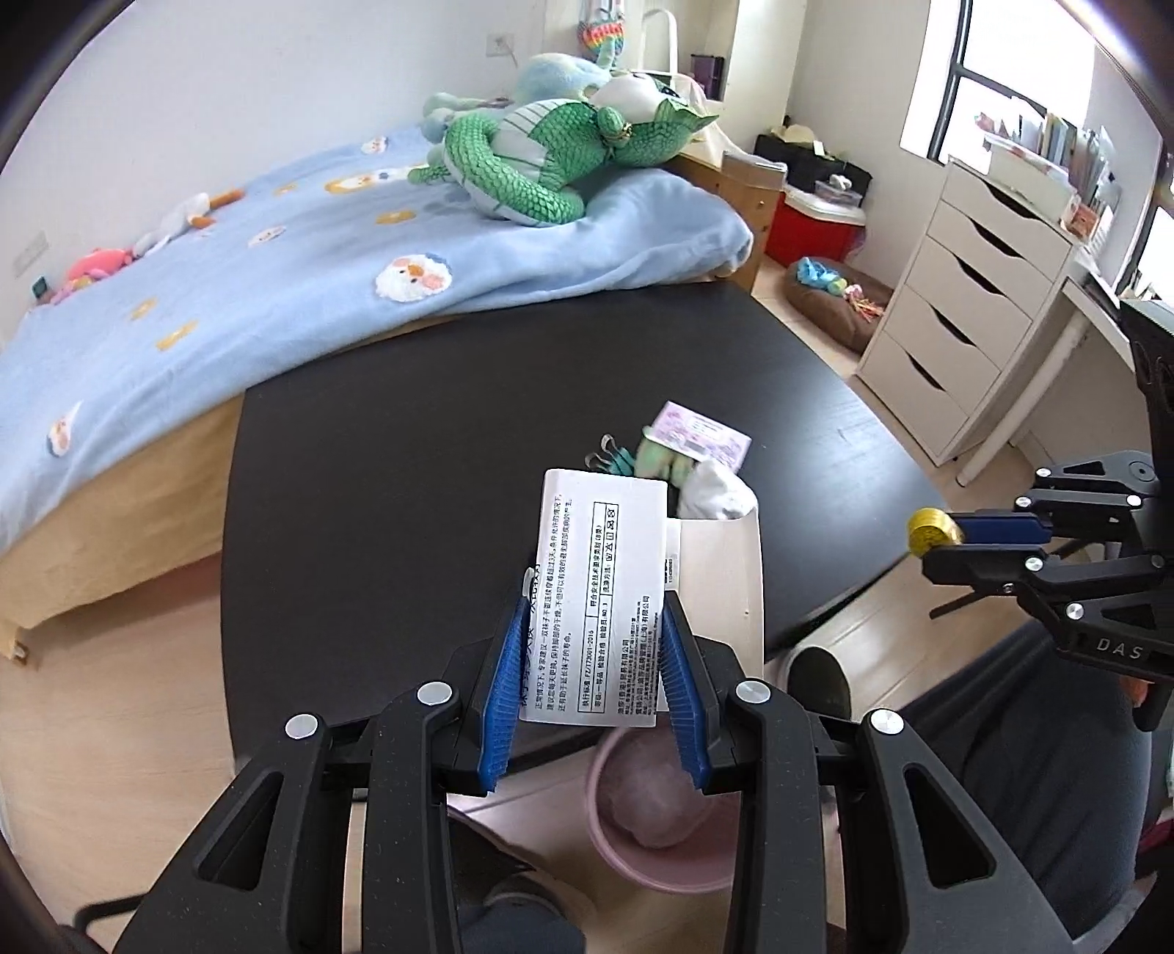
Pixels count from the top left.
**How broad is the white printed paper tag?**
about 1.3 in

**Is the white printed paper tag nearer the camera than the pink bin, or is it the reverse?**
the white printed paper tag

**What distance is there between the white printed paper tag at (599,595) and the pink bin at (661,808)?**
about 20.1 in

